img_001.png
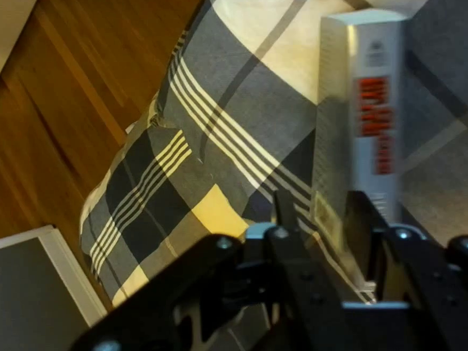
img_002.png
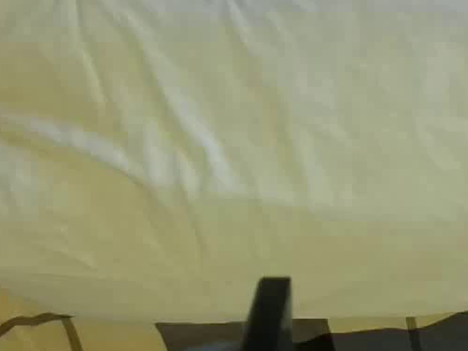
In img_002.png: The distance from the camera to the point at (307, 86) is 33.4 cm.
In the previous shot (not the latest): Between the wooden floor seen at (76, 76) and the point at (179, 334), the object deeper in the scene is the wooden floor seen at (76, 76).
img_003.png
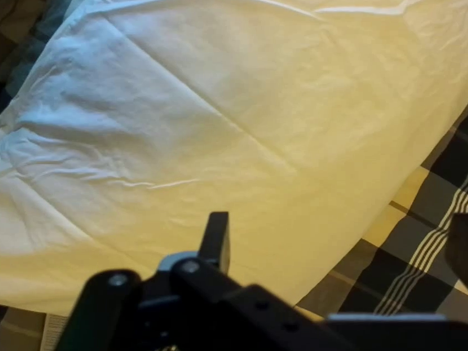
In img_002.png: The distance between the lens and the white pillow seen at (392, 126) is 34.0 cm.
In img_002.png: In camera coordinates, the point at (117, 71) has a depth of 33.3 cm.
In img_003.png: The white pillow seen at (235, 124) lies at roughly 40.7 cm from the camera.
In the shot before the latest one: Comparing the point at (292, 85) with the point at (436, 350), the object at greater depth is the point at (436, 350).
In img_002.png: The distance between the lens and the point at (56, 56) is 33.0 cm.
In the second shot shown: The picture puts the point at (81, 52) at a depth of 32.9 cm.
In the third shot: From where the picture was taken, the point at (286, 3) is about 39.3 cm away.
